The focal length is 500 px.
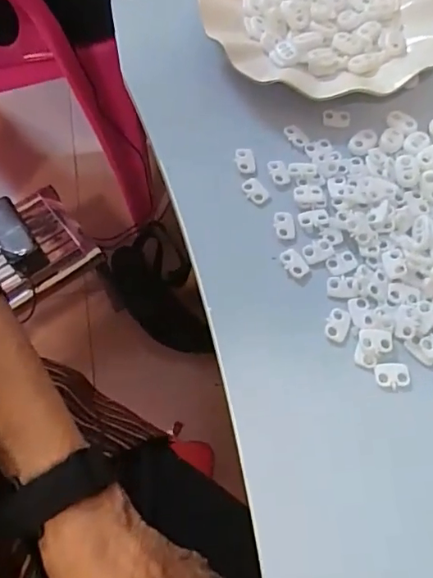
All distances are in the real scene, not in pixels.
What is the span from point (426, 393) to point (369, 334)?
0.041m

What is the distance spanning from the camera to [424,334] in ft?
0.874

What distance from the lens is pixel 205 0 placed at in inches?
14.05

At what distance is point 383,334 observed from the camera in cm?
26.6

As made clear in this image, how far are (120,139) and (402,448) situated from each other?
865 mm

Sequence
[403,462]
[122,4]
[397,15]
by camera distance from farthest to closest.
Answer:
[122,4], [397,15], [403,462]

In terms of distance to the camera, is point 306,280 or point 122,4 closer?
point 306,280

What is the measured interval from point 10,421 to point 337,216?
219 mm

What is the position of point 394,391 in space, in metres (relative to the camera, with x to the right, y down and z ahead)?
(0.093, 0.053, 0.259)

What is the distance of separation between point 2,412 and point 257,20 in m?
0.309

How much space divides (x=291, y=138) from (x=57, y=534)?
264 mm

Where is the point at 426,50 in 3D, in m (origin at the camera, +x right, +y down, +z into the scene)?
(0.145, -0.164, 0.328)

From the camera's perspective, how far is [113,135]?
973 millimetres

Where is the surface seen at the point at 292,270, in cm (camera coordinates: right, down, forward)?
(4.4, -1.1, 28.7)

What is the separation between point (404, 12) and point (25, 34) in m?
0.595

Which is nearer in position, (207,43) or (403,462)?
(403,462)

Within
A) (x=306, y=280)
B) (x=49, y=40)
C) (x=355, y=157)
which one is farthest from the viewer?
(x=49, y=40)

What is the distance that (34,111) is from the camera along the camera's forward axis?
1.354 metres

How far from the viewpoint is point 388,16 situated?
13.65 inches

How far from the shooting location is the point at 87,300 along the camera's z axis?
3.582 ft

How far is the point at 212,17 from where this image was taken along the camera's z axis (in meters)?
0.353

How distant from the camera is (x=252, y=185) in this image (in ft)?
1.022

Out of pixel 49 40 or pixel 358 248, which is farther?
pixel 49 40
